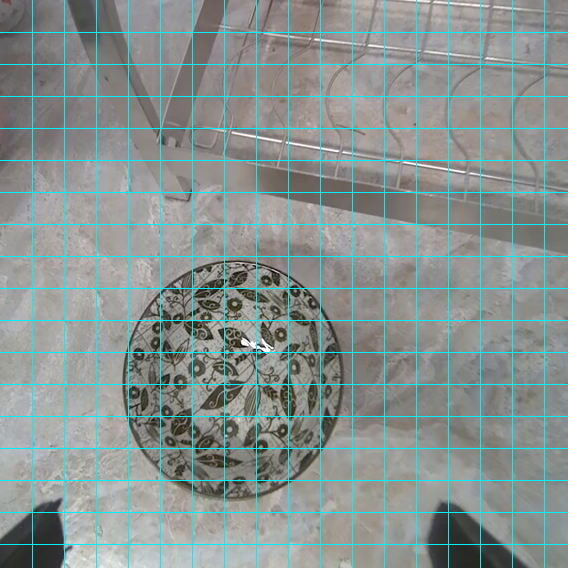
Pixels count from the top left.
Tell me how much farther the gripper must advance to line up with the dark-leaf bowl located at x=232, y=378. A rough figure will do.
That'd be 148 mm.

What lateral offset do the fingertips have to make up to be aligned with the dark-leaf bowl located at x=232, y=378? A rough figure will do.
Around 7 mm left.

